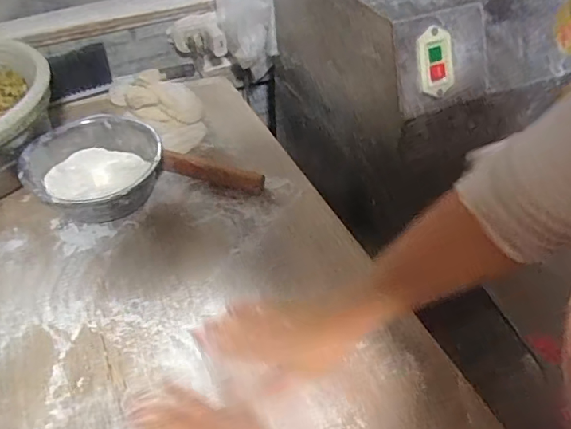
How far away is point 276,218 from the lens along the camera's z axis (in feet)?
2.223

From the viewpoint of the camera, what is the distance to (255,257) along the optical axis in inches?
24.90

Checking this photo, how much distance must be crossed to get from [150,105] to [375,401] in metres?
0.557

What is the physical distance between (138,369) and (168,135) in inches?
16.15

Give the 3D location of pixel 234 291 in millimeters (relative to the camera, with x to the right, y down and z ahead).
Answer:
(-64, 97, 590)

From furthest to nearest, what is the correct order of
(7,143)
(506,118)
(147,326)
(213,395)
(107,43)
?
(107,43)
(506,118)
(7,143)
(147,326)
(213,395)

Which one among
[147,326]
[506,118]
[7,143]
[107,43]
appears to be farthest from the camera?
[107,43]

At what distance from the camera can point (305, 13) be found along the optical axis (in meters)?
0.789

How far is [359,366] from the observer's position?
0.520 metres

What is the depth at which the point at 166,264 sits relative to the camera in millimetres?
624

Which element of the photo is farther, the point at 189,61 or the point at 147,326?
the point at 189,61

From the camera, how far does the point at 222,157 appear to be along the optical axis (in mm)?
765

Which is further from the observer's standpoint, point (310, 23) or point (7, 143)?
point (310, 23)

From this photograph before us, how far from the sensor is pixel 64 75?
33.68 inches

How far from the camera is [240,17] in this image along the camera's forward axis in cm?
87.1

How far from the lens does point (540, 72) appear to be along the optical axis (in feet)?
2.298

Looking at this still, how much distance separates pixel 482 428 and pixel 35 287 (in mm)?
541

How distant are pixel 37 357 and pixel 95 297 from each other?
3.67 inches

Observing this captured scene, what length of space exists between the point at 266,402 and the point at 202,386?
0.071 m

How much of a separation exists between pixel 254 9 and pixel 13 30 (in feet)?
1.311

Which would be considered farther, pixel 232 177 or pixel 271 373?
pixel 232 177

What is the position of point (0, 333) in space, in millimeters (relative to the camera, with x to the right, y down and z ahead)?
(-330, 138, 538)

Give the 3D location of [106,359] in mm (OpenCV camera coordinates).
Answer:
(-201, 163, 521)
